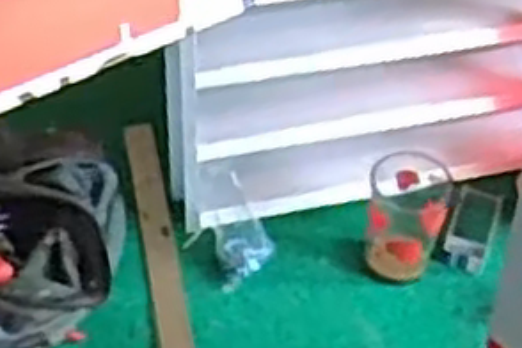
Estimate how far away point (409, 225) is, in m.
0.948
